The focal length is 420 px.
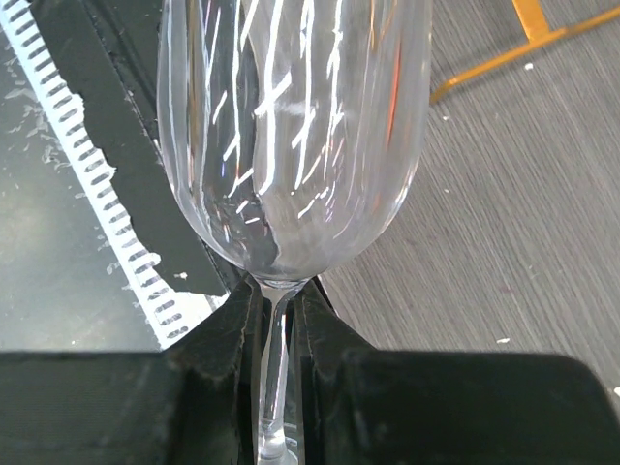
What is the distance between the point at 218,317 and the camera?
0.099 metres

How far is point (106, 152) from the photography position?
0.310 meters

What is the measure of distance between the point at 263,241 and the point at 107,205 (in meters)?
0.260

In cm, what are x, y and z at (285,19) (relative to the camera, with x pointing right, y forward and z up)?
(-0.5, 7.9, 4.0)

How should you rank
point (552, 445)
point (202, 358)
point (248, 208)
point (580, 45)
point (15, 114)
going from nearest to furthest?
point (552, 445), point (202, 358), point (248, 208), point (580, 45), point (15, 114)

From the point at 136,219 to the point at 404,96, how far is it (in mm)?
268

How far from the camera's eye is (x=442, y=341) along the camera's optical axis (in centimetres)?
30.0

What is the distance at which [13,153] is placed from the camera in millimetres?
316

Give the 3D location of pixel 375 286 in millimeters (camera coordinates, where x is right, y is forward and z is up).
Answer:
(46, 302, -38)

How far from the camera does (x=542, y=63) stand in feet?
0.933

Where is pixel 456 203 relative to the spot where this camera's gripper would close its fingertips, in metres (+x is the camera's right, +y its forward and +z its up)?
(0.112, 0.145, 0.037)

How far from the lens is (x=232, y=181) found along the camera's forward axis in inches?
3.62

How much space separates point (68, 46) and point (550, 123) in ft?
1.155

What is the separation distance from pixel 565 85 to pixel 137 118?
299mm

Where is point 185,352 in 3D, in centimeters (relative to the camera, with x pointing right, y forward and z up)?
(-2.3, 7.6, -2.2)

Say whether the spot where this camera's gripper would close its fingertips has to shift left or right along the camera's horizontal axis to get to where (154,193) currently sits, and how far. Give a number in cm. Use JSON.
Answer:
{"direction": "left", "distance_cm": 10.6}

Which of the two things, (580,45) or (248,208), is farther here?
(580,45)

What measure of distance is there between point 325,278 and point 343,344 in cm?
22.1

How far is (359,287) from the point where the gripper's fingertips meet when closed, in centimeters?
16.2

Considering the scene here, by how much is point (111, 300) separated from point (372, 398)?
1.066ft

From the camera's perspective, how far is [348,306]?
0.997 feet

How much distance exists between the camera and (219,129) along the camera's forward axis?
89 mm

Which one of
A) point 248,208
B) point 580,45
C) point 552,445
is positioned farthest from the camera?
point 580,45

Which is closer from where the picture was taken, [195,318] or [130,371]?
[130,371]

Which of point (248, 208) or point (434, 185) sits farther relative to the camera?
point (434, 185)

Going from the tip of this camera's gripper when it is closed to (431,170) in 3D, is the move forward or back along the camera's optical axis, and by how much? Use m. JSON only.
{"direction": "forward", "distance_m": 0.145}

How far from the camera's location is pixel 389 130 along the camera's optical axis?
0.092m
